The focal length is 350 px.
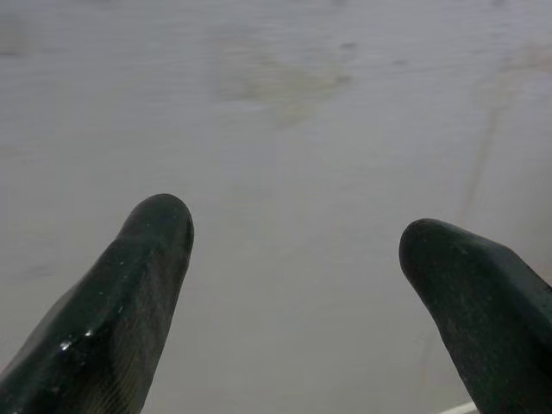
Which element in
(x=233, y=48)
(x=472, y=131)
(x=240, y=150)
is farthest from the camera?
(x=472, y=131)

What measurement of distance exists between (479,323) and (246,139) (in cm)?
25.7

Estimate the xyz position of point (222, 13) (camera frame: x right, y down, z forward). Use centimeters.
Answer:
(-4.1, -13.6, 24.9)

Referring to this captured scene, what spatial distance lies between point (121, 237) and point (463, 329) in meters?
0.076

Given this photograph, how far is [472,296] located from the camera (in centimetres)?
7.3

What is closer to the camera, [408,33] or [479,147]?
[408,33]

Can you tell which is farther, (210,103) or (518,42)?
(518,42)

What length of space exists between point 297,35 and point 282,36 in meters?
0.012

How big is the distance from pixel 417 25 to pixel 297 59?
0.109 meters

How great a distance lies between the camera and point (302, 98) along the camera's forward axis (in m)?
0.301

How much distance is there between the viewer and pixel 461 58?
1.067 ft

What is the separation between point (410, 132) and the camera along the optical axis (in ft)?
1.156

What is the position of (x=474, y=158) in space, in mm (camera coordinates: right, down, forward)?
(221, -52, 398)

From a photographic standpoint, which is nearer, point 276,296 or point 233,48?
point 233,48

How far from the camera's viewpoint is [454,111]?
35.6 centimetres

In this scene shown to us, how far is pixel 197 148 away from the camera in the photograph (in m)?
0.296

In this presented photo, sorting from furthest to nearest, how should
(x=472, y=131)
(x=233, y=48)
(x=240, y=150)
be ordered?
(x=472, y=131) > (x=240, y=150) > (x=233, y=48)

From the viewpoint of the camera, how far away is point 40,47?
22.8 centimetres

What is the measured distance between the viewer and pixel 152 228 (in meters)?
0.080

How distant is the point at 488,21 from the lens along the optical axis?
31.4cm

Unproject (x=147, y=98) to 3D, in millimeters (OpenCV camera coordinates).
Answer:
(-100, -80, 264)

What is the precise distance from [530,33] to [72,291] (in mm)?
425

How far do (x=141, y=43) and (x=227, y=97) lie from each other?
0.235 ft
